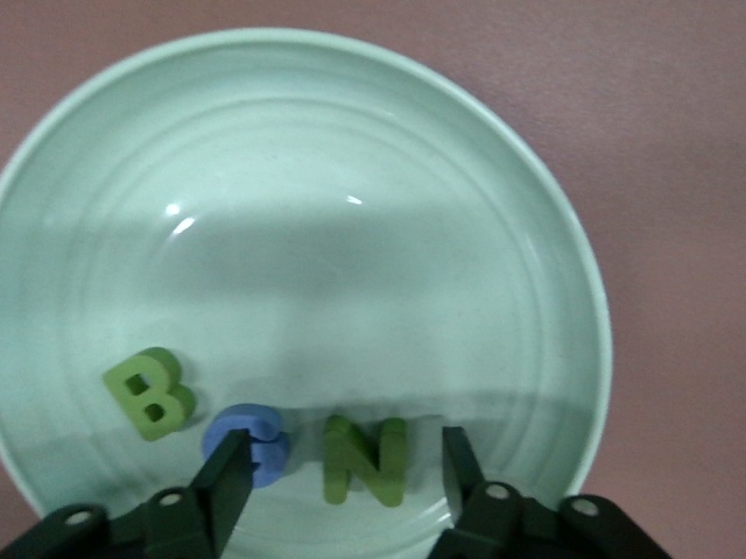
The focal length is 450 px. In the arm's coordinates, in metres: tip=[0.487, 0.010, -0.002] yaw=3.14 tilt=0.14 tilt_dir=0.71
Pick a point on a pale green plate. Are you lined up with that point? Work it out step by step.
Pale green plate: pixel (350, 153)
Spot straight below the gripper: (345, 445)
Gap right in the picture ≈ 0.005 m
Gap up in the picture ≈ 0.103 m
Picture right, in the arm's axes = (cos(yaw), sin(yaw)) = (cos(3.14), sin(3.14)) = (-1.000, 0.002)
Picture up, in the arm's axes = (-sin(yaw), cos(yaw)) = (-0.002, -1.000)
Move = gap right × picture right + gap up × picture up = 0.005 × (-1.000, 0.002) + 0.103 × (-0.002, -1.000) = (-0.005, -0.103) m
New position = tip + move = (0.487, 0.010) + (-0.005, -0.103) = (0.482, -0.093) m
Distance to move = √((-0.005)² + (-0.103)²) = 0.103 m
Lined up (within 0.02 m)? 0.103 ≥ 0.02, so no
